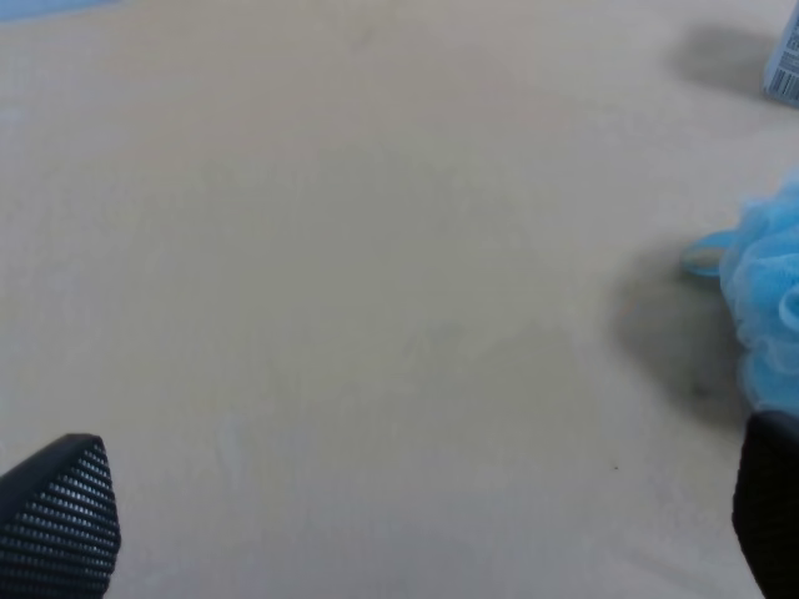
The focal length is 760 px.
- whats the distance to the pouf at (764, 306) from the gripper fingers
Answer in cm. Round it.
- approx 29cm
